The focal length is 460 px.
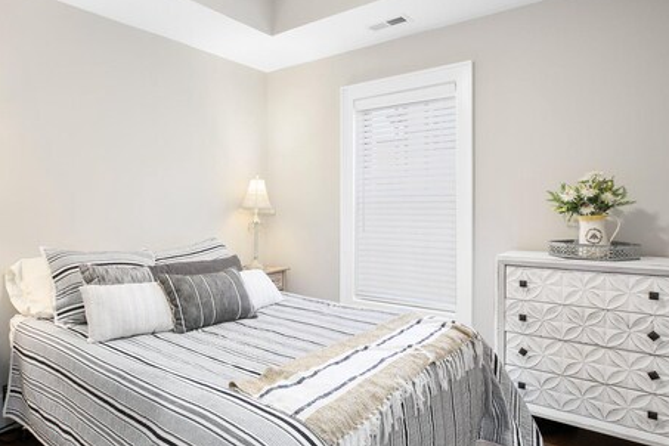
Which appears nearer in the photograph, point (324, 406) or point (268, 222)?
point (324, 406)

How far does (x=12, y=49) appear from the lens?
2.44 meters

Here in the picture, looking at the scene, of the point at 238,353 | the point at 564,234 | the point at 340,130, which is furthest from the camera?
the point at 340,130

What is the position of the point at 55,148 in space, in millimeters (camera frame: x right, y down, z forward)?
(-1751, -468, 2658)

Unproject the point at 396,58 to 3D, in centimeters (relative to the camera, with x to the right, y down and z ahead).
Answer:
(46, -125, 351)

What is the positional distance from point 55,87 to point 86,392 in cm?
193

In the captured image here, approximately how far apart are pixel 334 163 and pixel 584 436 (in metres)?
2.45

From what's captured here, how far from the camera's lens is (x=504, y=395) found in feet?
7.60

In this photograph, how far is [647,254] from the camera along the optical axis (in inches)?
108

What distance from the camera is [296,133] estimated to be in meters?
4.06

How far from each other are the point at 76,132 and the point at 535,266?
2.86 metres

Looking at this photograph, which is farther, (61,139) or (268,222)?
(268,222)

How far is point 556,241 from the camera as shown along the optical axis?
9.49ft

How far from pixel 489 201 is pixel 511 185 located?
0.56ft

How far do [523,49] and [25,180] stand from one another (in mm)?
3194

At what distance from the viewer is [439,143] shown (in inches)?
134

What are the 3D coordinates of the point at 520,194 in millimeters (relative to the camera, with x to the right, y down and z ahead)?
(1175, -189, 3081)

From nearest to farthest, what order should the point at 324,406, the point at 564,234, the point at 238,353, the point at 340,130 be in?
the point at 324,406 < the point at 238,353 < the point at 564,234 < the point at 340,130

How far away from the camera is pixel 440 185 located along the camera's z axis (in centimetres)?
340

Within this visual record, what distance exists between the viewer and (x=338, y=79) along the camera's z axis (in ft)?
12.5

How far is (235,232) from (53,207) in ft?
5.22

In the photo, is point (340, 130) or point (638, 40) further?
point (340, 130)

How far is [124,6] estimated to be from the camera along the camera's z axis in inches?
109
